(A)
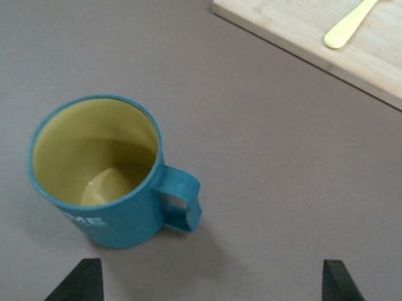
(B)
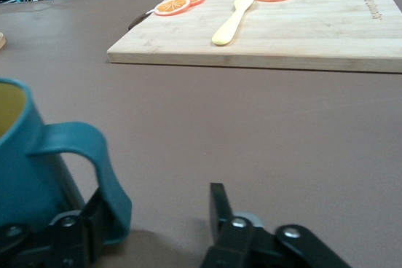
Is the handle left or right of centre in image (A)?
Right.
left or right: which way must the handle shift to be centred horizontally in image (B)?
Right.
